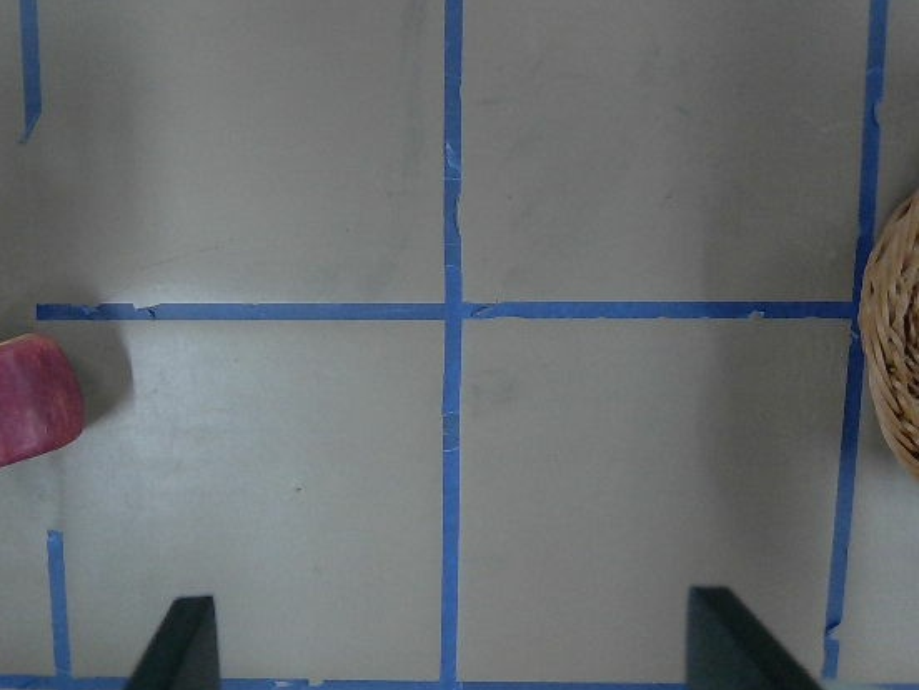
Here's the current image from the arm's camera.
After going 300 millimeters forward, am I still short of the dark maroon apple located at (x=7, y=400)? Write 1 for yes and 0 for no. 0
Which side would I find the dark maroon apple located at (x=7, y=400) on relative to my fingers, left or right? left
